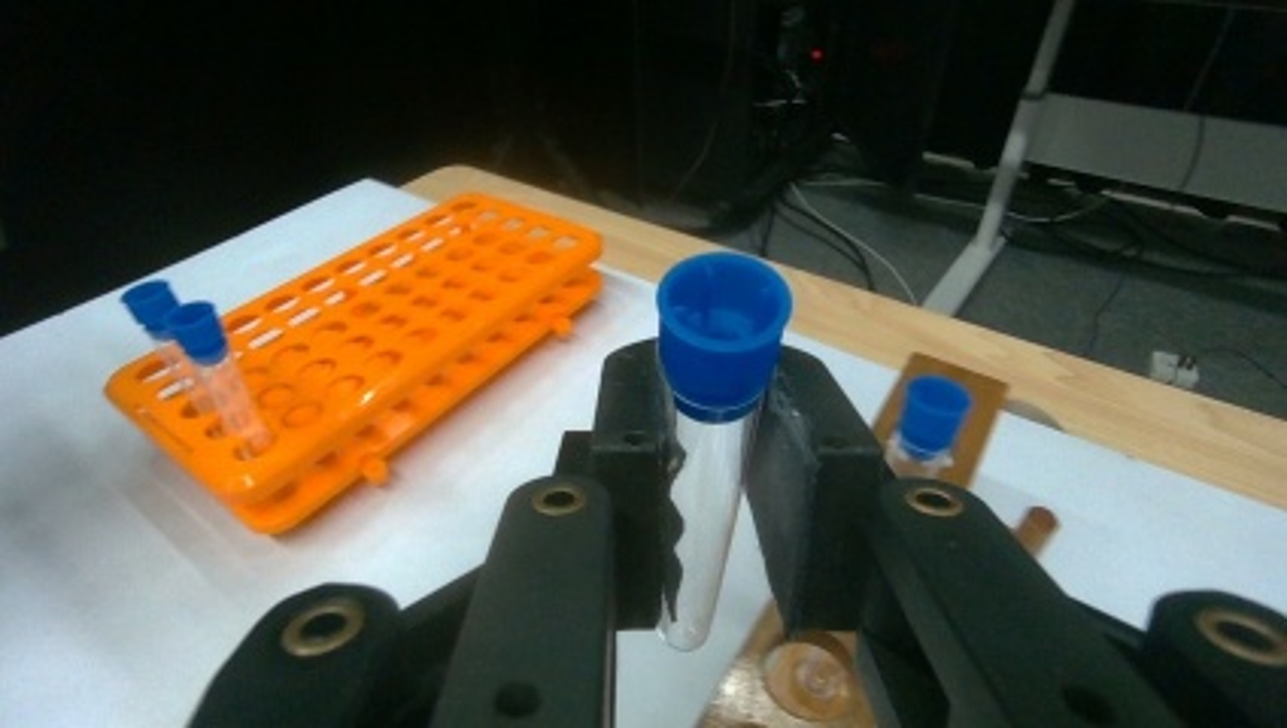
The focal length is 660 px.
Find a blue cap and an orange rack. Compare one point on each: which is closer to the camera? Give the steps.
Blue cap: at (720, 292), depth ≈ 7.1 cm
Orange rack: at (371, 341), depth ≈ 33.1 cm
Comparison: 7.1 < 33.1
Closer: blue cap
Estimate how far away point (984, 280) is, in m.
1.540
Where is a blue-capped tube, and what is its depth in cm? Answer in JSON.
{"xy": [195, 326], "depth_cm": 22.7}
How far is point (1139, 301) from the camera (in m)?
1.461
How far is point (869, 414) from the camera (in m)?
0.343
